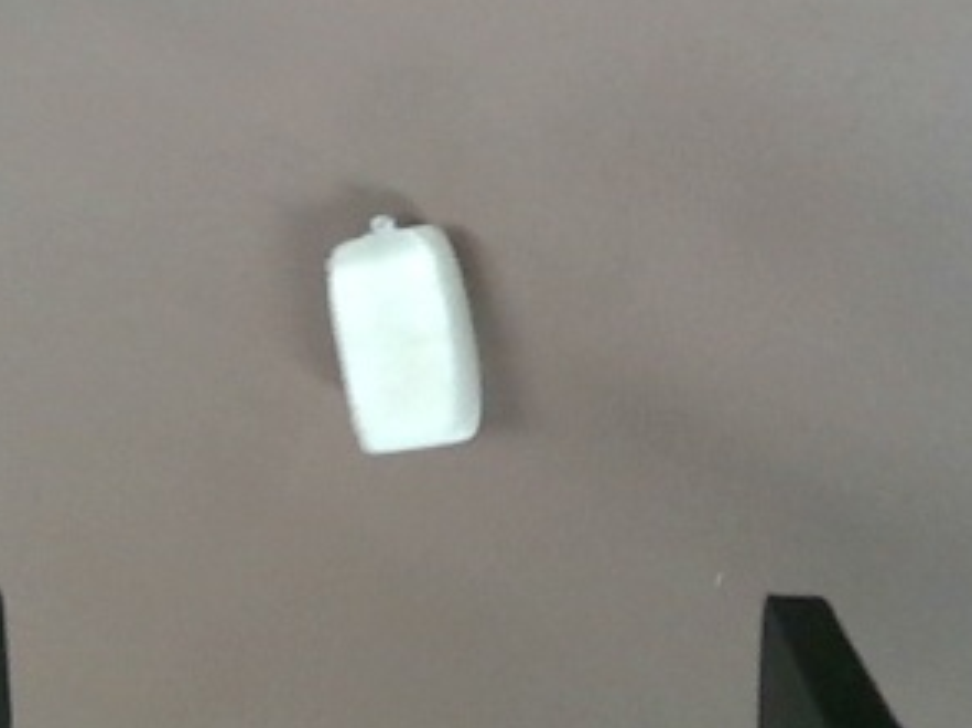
Operator: Compared to 2 cm, is the bun wider? Format: JSON
Robot: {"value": true}
Operator: Measure longest side of the bun. In cm, please. Roughly is fine. Format: JSON
Robot: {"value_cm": 7}
